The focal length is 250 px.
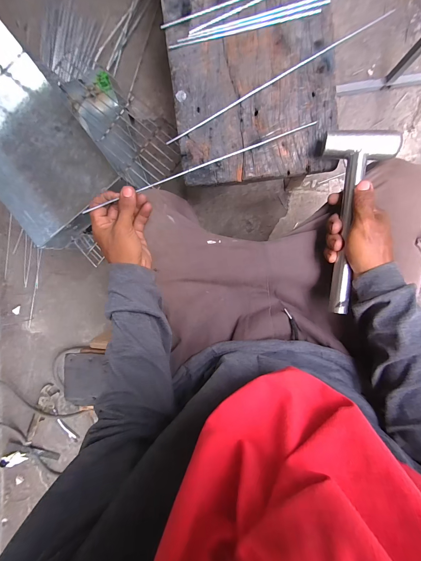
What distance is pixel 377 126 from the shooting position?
0.74 metres

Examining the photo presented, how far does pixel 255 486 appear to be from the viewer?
18.6 cm

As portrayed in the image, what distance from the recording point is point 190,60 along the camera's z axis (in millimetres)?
387

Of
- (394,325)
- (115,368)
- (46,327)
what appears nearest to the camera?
(394,325)

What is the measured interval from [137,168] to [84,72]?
0.884 feet

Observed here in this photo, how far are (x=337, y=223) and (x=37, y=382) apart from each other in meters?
1.07

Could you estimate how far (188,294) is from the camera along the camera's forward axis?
0.41 metres

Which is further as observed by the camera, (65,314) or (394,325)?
(65,314)

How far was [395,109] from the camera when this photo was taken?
29.14 inches

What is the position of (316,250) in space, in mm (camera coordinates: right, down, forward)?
(169, -48, 405)

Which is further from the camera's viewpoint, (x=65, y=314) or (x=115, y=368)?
(x=65, y=314)

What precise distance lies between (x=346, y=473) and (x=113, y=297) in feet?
1.03

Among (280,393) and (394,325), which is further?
(394,325)

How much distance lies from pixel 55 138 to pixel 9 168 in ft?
0.42

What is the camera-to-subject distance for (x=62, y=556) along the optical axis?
17.0cm

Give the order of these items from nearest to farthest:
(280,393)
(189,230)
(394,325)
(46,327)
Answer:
(280,393) < (394,325) < (189,230) < (46,327)

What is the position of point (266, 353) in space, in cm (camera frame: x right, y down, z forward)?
(8.4, 11.0, 38.5)

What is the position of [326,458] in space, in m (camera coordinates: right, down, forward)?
(0.089, 0.136, 0.194)

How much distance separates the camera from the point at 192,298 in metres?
0.42

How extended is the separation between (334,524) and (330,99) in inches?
19.29

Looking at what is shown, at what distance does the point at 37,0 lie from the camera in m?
0.77

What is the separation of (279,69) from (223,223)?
0.46 metres

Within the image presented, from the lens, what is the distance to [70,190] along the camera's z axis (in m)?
0.55
